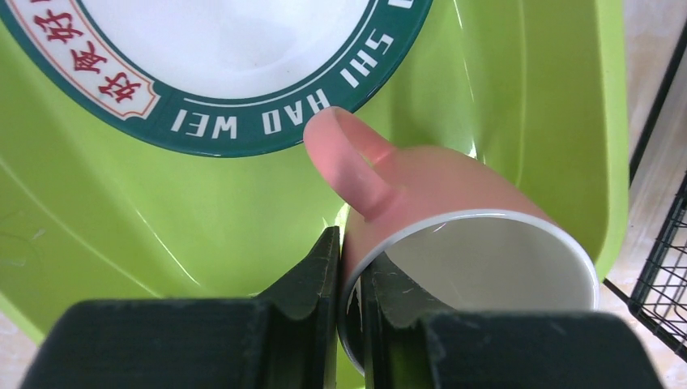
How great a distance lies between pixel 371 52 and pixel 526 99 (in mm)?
79

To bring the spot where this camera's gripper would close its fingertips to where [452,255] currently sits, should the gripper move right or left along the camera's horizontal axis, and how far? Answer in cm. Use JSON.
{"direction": "right", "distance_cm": 5.0}

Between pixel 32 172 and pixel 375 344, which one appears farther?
pixel 32 172

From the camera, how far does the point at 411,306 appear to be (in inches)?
2.85

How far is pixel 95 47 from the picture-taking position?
6.47 inches

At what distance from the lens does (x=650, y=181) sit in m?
0.220

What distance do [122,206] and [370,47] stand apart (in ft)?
0.600

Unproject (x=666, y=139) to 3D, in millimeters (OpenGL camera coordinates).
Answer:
(193, 33, -211)

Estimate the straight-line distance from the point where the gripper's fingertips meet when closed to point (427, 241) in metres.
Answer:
0.048

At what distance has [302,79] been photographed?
0.567 ft

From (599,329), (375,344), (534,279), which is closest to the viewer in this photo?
(599,329)

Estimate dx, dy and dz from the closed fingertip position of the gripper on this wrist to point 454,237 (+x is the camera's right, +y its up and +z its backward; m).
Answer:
(0.051, -0.002, -0.020)

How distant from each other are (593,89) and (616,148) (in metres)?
0.025

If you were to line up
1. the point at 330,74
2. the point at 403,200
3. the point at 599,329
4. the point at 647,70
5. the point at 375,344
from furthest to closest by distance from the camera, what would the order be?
the point at 647,70 → the point at 330,74 → the point at 403,200 → the point at 375,344 → the point at 599,329

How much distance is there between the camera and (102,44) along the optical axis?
16.6cm

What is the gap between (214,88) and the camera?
0.175 m

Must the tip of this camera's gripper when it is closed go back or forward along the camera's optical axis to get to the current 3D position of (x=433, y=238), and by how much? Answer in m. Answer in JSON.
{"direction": "forward", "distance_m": 0.025}

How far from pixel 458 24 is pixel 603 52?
0.085 meters

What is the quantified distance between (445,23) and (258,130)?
11.5cm

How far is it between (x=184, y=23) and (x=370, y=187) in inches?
5.54

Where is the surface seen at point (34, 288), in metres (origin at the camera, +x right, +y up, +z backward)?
(-0.155, -0.046, -0.171)

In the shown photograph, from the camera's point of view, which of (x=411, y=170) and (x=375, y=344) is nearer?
(x=375, y=344)

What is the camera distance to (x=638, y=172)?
8.58 inches

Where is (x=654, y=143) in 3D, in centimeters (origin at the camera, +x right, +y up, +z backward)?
(18.7, 3.1, -21.2)

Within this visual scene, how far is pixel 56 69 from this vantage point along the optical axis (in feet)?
0.517

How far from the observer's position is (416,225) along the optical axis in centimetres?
10.4
